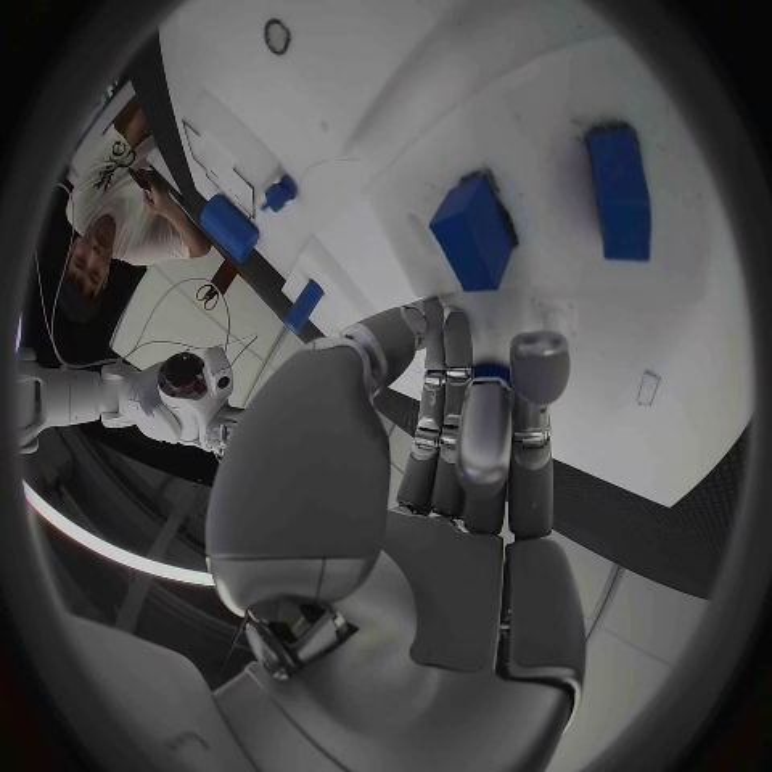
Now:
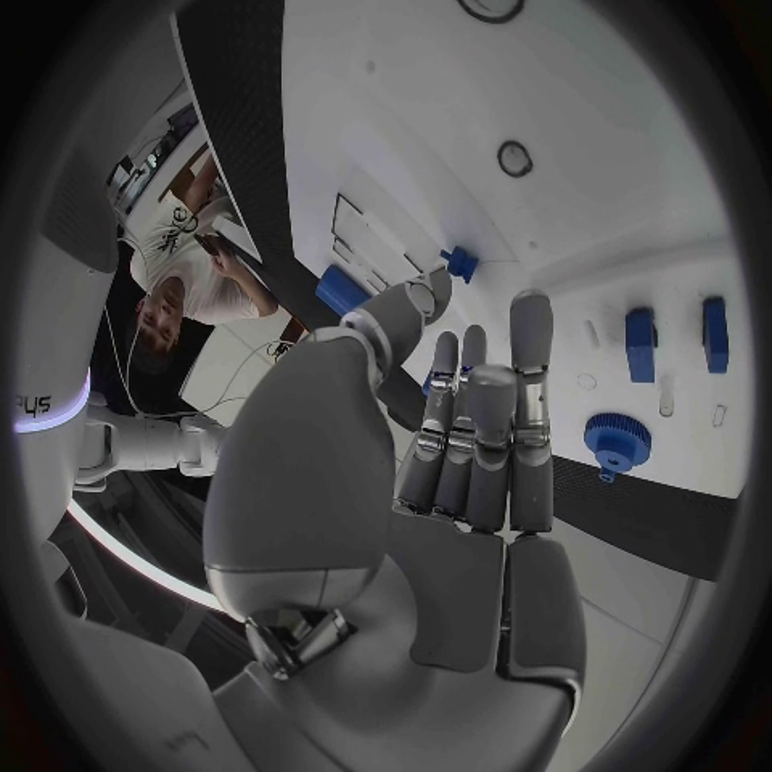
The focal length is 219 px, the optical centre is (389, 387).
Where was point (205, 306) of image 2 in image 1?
[135, 246]
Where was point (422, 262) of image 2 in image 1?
[250, 176]
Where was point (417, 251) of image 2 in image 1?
[249, 166]
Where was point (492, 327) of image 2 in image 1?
[343, 248]
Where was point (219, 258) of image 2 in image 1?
[151, 193]
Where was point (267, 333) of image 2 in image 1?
[201, 276]
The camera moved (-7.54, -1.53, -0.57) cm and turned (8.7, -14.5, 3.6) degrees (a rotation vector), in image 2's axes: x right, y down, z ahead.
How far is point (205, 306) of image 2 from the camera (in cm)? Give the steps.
In image 1: (135, 246)
Lens distortion: too large to triangulate
Depth ≈ 67.1 cm
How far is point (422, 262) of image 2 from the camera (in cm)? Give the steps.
In image 1: (250, 176)
Lens distortion: too large to triangulate
Depth ≈ 12.0 cm
